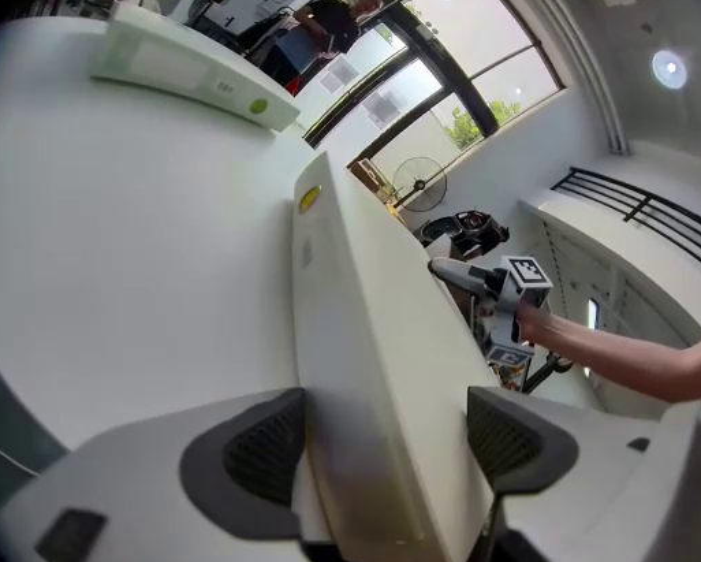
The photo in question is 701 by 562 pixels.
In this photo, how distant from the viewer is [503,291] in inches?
8.50

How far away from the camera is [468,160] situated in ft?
8.227

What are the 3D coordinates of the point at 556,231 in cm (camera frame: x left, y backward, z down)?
(-338.4, -236.2, -87.8)

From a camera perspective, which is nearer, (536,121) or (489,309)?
(489,309)

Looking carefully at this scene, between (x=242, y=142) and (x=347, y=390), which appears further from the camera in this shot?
(x=242, y=142)

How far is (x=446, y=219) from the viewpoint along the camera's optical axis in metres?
2.031

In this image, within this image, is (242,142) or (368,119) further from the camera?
(368,119)

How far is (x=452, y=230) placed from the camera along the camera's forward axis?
197.3 centimetres

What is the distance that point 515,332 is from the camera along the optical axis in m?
0.207

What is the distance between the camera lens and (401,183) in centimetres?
277.1

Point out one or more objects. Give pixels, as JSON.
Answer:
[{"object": "box", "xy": [372, 353]}]

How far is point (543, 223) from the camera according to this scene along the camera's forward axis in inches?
106.71

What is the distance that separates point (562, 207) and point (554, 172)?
97.7cm

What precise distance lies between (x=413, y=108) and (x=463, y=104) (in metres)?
0.796

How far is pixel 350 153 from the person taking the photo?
3004 mm

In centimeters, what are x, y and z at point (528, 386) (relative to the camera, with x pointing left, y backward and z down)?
(-89.0, -73.9, 54.7)

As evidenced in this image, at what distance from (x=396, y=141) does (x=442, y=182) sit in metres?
0.955

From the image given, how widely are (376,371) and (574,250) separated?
404.0cm
